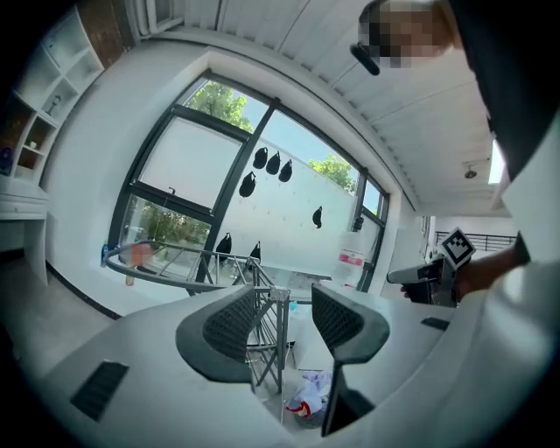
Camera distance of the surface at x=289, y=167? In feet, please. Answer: approx. 4.6 feet
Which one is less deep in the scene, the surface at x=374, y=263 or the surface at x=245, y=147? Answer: the surface at x=245, y=147
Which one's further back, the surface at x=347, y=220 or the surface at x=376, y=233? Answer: the surface at x=376, y=233
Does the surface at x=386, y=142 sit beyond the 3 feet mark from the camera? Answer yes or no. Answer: yes
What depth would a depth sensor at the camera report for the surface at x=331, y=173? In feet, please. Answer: approx. 5.5 feet
